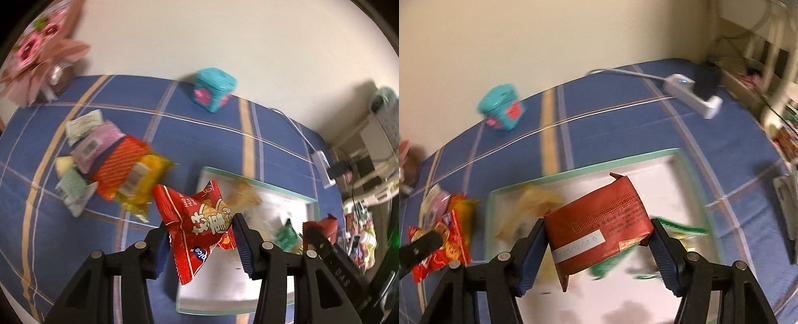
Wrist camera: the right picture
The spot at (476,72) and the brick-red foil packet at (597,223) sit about 18 in from each other.
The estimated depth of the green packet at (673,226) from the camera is 7 in.
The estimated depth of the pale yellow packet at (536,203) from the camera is 8 in.
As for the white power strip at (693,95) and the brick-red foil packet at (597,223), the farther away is the white power strip.
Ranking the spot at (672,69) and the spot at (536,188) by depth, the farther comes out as the spot at (672,69).
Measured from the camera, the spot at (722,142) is 10 in away.
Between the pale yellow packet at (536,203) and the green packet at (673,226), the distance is 7 in.
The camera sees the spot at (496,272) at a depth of 2 in.
